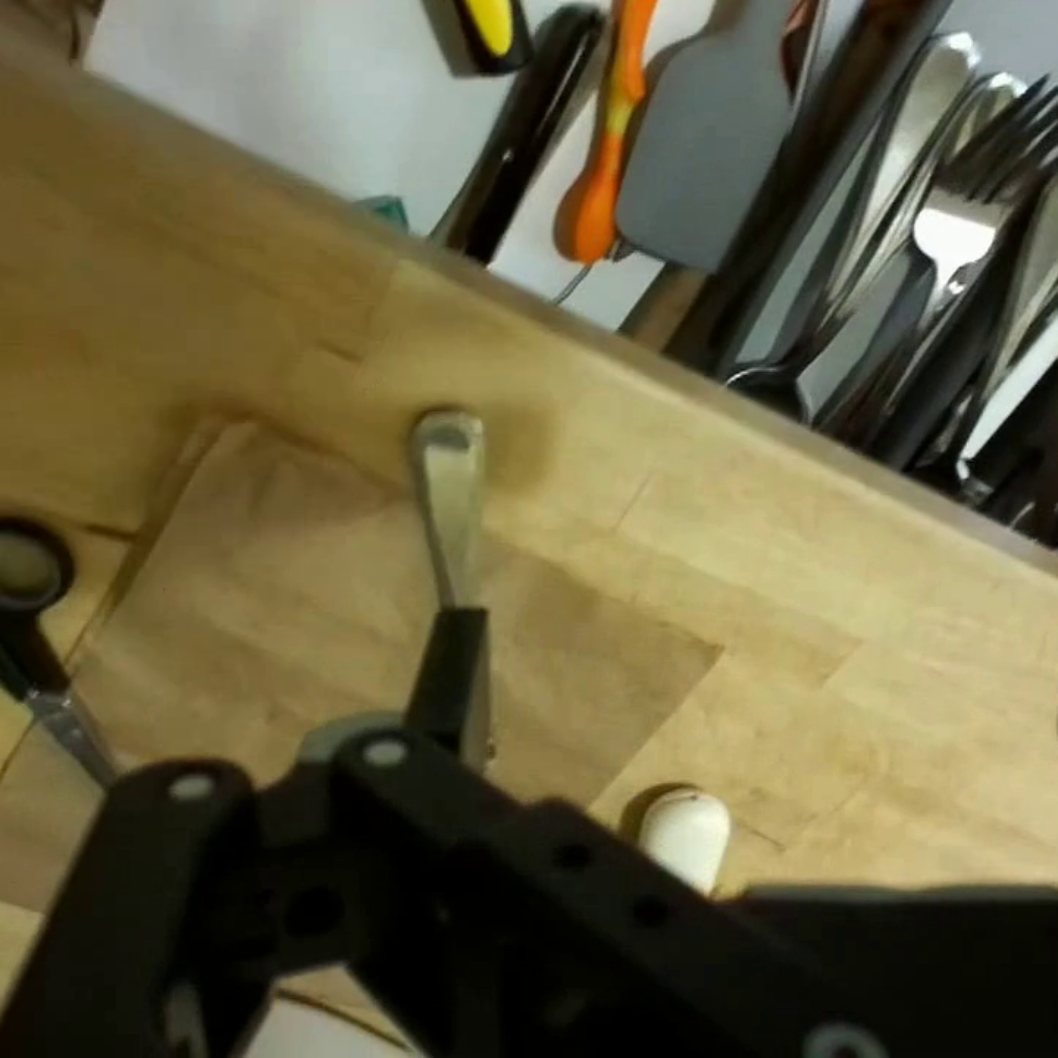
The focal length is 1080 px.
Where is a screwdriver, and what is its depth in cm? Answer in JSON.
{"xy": [592, 244], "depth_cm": 44.5}
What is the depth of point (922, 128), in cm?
43.3
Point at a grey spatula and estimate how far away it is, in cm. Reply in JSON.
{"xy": [716, 119], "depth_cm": 42.3}
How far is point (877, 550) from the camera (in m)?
0.322
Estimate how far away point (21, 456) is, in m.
0.278
